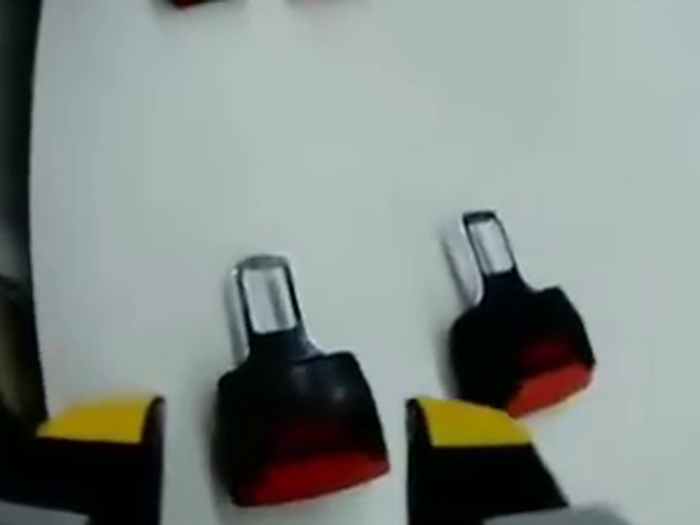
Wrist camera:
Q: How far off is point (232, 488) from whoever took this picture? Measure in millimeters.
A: ~144 millimeters.
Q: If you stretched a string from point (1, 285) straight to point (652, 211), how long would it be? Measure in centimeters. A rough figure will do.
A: ~34 centimeters.
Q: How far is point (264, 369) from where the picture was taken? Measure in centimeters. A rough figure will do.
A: ~15 centimeters.
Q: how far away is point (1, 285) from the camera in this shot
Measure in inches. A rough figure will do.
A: ~6 inches.
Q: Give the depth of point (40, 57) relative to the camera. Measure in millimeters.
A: ~206 millimeters.
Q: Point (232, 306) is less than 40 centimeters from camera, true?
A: Yes.
